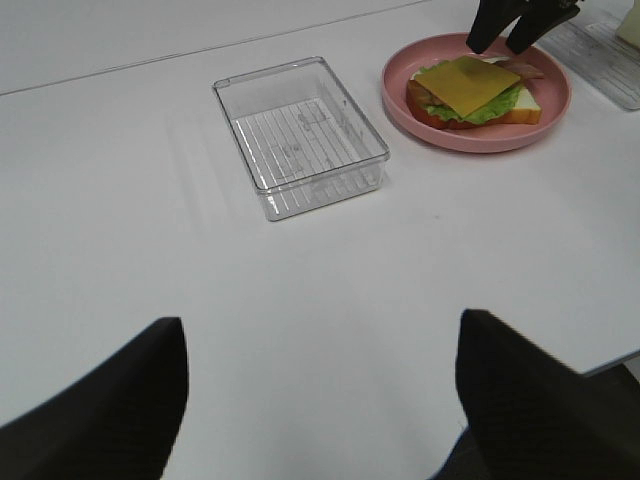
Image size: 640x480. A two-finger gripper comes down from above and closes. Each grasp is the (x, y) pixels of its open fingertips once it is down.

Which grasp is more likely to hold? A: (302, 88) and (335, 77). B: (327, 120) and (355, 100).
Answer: B

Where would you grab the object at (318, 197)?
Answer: [[231, 189], [261, 159]]

